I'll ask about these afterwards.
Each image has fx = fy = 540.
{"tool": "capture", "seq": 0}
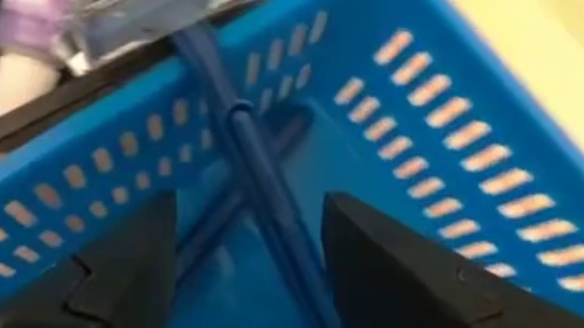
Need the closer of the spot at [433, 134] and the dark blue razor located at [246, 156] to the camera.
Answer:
dark blue razor located at [246, 156]
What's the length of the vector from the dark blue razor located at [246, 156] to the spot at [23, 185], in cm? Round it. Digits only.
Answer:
5
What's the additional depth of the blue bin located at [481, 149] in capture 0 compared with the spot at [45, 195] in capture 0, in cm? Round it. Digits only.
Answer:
3
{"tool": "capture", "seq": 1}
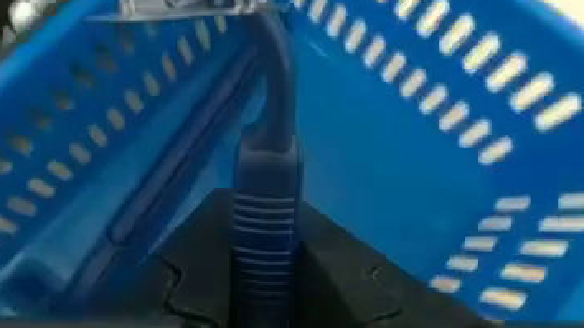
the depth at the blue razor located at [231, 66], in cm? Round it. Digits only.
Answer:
16
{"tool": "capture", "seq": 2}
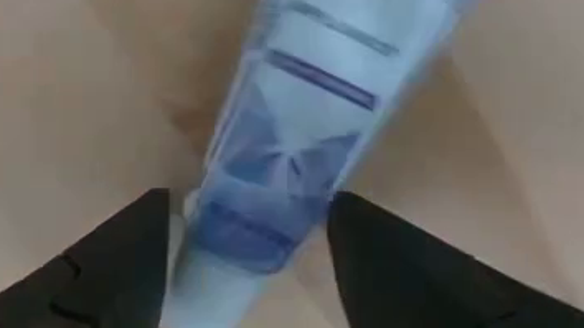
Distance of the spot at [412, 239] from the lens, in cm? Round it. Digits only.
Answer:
9
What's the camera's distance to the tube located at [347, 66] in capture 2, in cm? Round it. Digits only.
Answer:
9
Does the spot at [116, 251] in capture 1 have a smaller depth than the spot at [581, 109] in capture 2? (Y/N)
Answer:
N.
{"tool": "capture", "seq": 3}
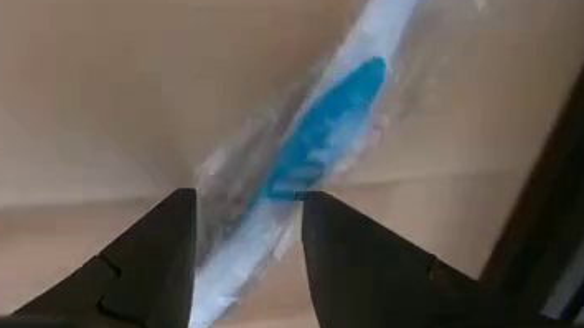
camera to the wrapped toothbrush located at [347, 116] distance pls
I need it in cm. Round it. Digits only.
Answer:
11
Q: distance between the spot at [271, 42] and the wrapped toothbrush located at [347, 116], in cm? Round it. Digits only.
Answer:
2
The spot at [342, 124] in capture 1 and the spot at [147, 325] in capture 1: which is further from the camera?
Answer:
spot at [342, 124] in capture 1
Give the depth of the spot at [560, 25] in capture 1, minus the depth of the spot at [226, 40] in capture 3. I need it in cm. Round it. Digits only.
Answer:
2
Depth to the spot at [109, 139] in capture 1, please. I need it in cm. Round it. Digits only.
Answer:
14
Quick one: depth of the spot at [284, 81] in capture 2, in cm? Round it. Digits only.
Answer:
9
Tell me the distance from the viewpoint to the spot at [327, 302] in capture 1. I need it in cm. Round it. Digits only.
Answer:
7
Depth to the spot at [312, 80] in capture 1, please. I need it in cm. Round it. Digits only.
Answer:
16
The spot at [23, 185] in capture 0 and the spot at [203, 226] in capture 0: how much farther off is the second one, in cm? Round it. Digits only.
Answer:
5
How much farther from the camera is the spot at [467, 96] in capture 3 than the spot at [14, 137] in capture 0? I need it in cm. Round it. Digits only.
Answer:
2
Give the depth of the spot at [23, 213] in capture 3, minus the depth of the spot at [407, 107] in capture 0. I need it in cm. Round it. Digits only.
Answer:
-5
